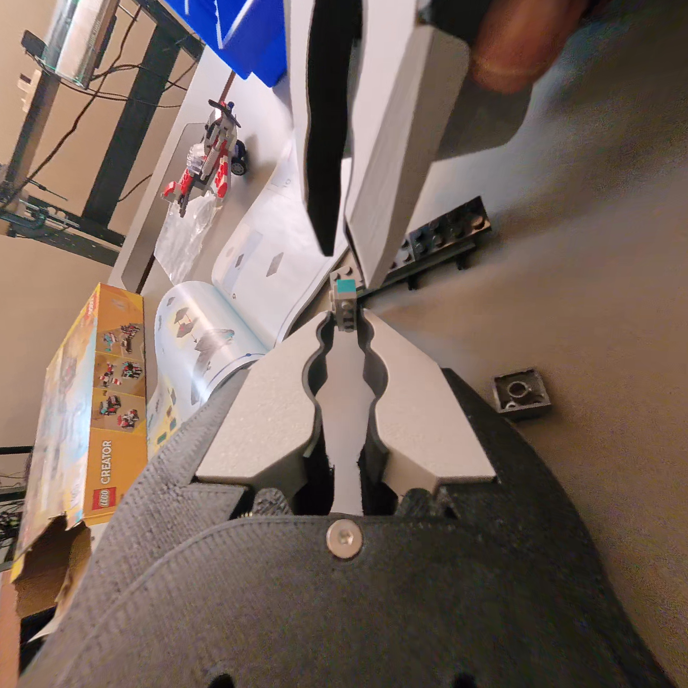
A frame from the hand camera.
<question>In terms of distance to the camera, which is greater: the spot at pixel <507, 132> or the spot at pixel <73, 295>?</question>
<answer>spot at pixel <73, 295></answer>
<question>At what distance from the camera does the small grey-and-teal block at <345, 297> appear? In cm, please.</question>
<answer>12.0</answer>
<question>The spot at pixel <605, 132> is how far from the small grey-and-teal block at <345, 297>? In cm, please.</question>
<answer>11.6</answer>
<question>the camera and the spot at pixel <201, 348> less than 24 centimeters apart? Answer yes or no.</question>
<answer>Yes.</answer>
